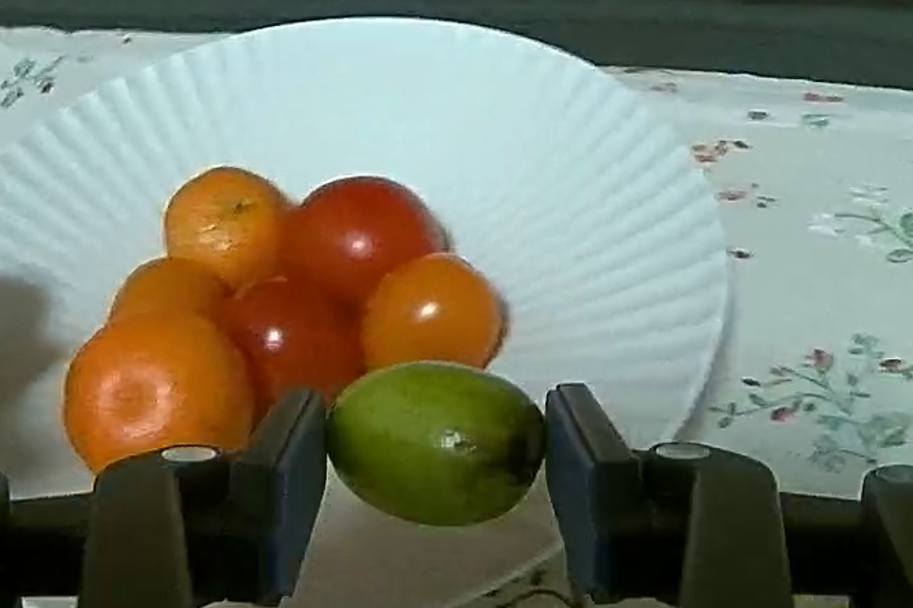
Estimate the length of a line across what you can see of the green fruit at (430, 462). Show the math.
Actual span ≈ 2.3 cm
Endpoints: (416, 523), (453, 363)
Span in the image = √((453 − 416)² + (523 − 363)²) = 164 px
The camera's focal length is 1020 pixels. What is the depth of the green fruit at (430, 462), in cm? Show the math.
Depth = focal length × actual span ÷ span in the image = 1020 × 2.3 ÷ 164 = 14.3 cm
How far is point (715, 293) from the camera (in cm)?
21.5
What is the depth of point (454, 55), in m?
0.310
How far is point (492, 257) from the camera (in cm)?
27.3
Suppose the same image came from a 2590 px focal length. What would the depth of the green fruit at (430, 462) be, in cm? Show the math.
Depth = focal length × actual span ÷ span in the image = 2590 × 2.3 ÷ 164 = 36.3 cm
